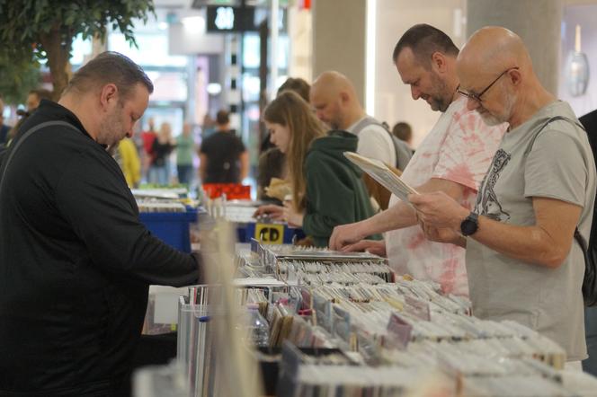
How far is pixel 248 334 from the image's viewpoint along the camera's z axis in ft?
12.6

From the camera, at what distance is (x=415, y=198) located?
4.89 m

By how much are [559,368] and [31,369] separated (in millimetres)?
2360

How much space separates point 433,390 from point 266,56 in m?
17.7

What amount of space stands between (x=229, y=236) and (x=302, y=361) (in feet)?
1.42

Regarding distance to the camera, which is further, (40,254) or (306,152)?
(306,152)

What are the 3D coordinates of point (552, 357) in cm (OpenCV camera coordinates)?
(49, 31, 322)

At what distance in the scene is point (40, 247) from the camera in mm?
5133

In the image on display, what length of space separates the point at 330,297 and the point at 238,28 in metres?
19.1

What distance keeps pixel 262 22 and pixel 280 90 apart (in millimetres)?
8618

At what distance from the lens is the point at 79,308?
17.0 ft

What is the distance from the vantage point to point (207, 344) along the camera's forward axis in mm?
4107

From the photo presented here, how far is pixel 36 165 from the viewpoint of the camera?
510 centimetres

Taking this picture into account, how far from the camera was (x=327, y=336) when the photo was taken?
3.58 m

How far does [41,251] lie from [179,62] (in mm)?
63834

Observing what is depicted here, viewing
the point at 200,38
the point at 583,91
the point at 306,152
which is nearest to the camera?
the point at 306,152

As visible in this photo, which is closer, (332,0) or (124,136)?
(124,136)

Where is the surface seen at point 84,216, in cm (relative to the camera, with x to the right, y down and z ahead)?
(-65, 6, 502)

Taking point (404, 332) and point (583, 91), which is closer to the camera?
point (404, 332)

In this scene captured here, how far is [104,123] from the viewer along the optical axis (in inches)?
217

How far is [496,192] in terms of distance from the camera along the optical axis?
4.94 meters

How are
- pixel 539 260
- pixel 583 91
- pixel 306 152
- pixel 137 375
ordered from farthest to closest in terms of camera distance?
pixel 583 91, pixel 306 152, pixel 539 260, pixel 137 375

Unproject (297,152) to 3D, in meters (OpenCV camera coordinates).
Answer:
(-0.01, -0.25, 9.09)
